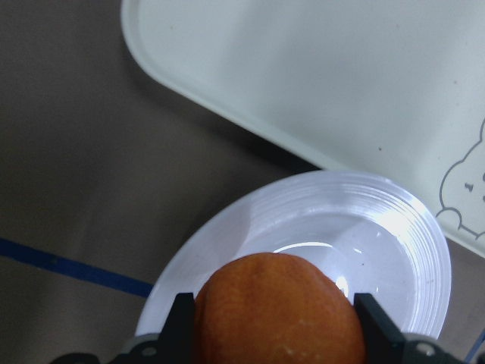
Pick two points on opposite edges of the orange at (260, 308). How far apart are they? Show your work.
Actual size ≈ 6.1 cm
Opposite edges: (195, 308), (353, 308)
Size in the image = 353 − 195 = 158 px
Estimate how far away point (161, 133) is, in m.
0.195
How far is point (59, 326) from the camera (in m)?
0.204
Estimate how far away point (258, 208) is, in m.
0.186
